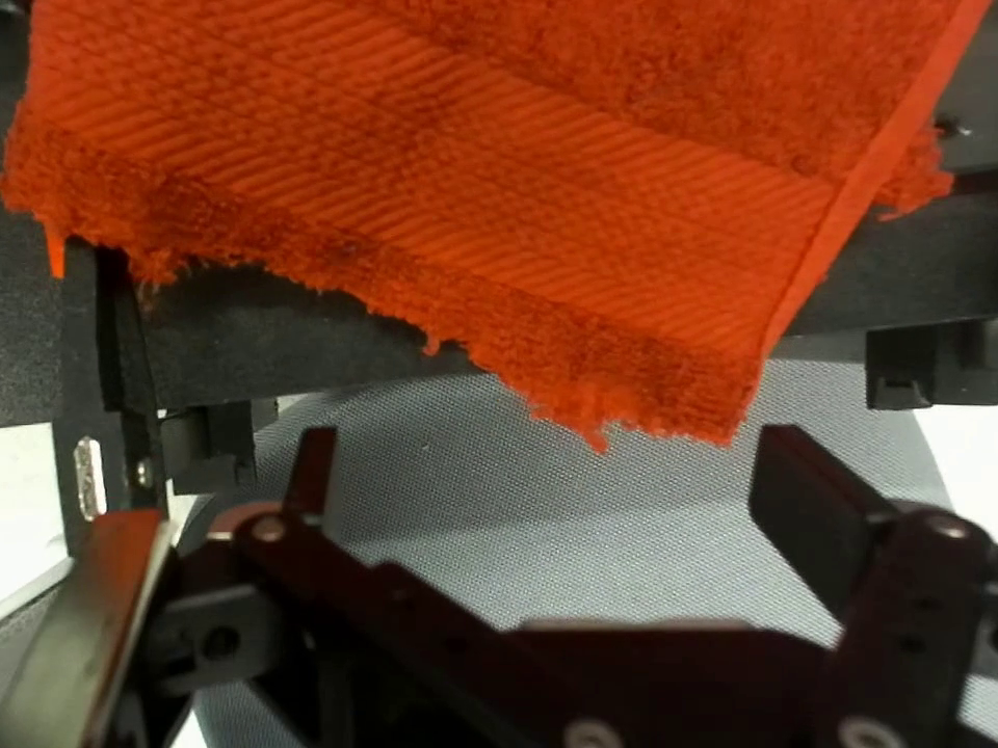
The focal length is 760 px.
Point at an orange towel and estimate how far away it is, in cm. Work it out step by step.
Pixel: (579, 175)
Edge pixels: (41, 220), (858, 220)
Size in pixels = 858 - 41 = 817 px
Real size ~ 20.4 cm
Distance = focal length * real size / size in pixels = 760 * 20.4 / 817 = 19.0 cm
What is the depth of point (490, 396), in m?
0.452
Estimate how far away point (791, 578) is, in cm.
45.0
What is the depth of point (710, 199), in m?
0.196
